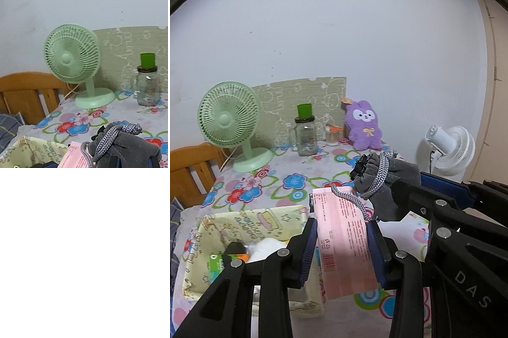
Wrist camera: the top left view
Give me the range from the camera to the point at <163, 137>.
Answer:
15.4 inches
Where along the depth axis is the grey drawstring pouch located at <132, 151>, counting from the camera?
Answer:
4.3 inches
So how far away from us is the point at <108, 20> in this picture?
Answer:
27.1 inches
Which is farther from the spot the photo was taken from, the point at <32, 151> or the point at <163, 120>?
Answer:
the point at <163, 120>
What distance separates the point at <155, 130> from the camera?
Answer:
17.0 inches
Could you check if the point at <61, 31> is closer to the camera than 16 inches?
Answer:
no
